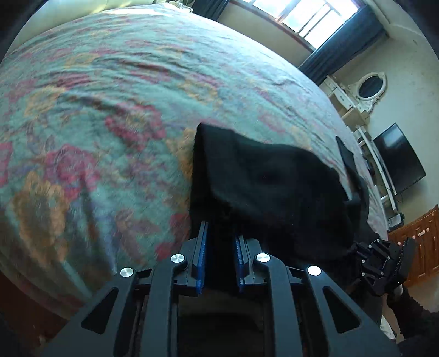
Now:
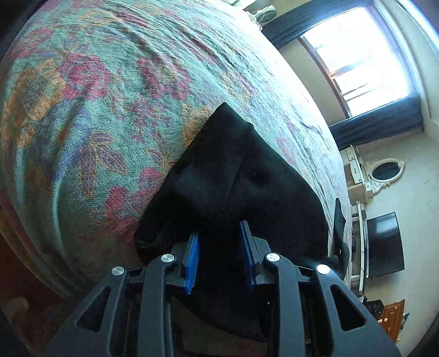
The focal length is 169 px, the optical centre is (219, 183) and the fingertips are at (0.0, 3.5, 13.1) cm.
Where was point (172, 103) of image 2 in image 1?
[157, 146]
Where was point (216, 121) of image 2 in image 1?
[205, 146]
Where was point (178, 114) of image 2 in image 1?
[169, 154]
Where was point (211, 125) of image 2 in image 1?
[203, 151]
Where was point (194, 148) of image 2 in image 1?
[201, 179]
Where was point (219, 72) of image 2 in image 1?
[179, 84]
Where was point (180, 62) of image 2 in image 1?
[141, 99]
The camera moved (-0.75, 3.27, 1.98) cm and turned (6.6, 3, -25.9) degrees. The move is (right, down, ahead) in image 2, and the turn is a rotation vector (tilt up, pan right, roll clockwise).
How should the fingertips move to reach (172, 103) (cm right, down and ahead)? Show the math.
Same point in image 1: (157, 146)
Lens distortion: too large to triangulate
Depth: about 15.0 cm
Right of the camera: about -4.8 cm
Down from the camera: about -8.0 cm
From the fingertips = (right, down, depth) - fingertips = (-4.8, -8.0, 15.0) - (0.0, 3.5, 13.1) = (-4.8, -11.5, 1.9) cm
If I closed now, would that point be between the fingertips? no
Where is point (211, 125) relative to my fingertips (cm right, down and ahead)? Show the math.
Same point in image 1: (203, 151)
Lens distortion: small
Without the rotation = (203, 151) rotated by (-6.6, -3, 25.9) degrees = (206, 164)
Parallax in y = 164 - 125 = 39 px
Pixels from centre = 164 - 183 = -19 px
Depth = (focal length * move down - pixels from centre * move ahead) / parallax = (169 * 3.27 - (-19) * 1.98) / 39 = (552.63 - (-37.62)) / 39 = 590.25 / 39 = 15.1 cm
Right of the camera: about -0.8 cm
Down from the camera: about -5.5 cm
From the fingertips = (right, down, depth) - fingertips = (-0.8, -5.5, 15.1) - (0.0, 3.5, 13.1) = (-0.8, -9.0, 2.0) cm
If I closed now, would that point be between the fingertips? no
